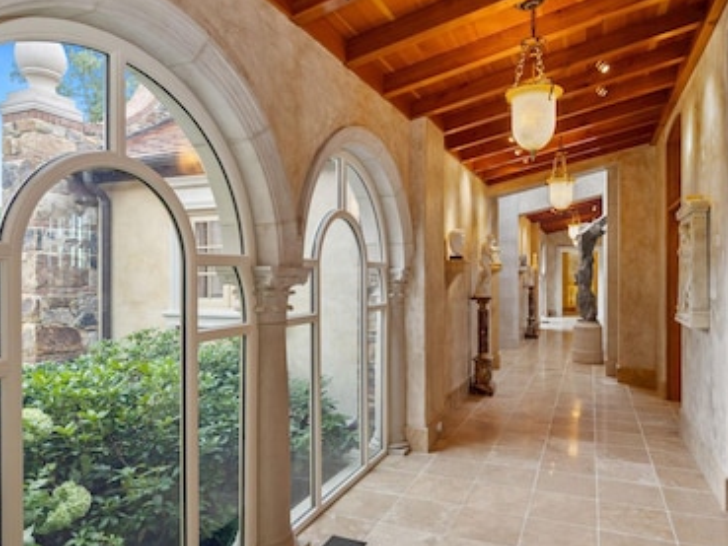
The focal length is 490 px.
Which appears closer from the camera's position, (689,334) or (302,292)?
(302,292)

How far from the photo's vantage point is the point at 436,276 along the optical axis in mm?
4812

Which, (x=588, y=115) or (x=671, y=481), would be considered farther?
(x=588, y=115)

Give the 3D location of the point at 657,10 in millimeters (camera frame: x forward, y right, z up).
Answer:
(3658, 2235, 1986)

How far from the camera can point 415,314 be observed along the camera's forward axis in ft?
14.6

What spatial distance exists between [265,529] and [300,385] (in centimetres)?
89

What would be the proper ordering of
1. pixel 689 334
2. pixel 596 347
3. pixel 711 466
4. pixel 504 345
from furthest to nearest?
pixel 504 345, pixel 596 347, pixel 689 334, pixel 711 466

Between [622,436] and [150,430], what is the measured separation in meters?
4.31

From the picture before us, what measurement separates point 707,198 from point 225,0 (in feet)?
11.8

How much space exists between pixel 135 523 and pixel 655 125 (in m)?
6.98

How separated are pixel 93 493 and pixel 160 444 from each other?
0.32m

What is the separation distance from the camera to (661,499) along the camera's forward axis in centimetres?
329

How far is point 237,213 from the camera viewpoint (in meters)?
2.56

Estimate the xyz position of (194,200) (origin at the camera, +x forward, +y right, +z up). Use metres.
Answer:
(2.38, -0.80, 0.35)

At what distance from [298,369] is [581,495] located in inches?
85.6

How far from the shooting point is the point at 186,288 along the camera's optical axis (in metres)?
2.26

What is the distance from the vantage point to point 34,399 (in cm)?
173

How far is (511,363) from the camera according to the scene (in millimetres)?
8707

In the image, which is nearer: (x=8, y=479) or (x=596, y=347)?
(x=8, y=479)

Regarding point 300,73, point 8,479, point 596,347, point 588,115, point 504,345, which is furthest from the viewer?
point 504,345

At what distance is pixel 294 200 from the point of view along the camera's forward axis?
2732 mm

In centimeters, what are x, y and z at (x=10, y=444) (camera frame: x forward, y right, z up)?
(160, -112, -55)

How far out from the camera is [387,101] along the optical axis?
13.2 feet
